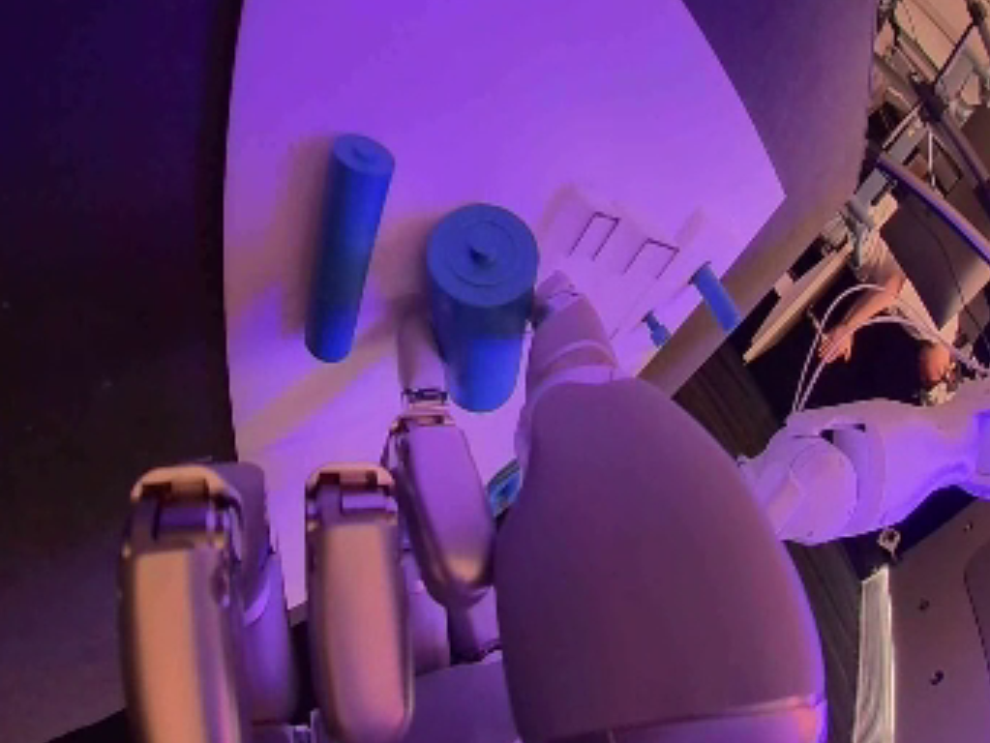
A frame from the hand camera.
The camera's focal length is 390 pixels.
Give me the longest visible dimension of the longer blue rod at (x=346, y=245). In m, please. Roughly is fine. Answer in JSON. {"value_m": 0.05}
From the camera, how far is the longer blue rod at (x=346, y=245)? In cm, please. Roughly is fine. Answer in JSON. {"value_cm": 8}
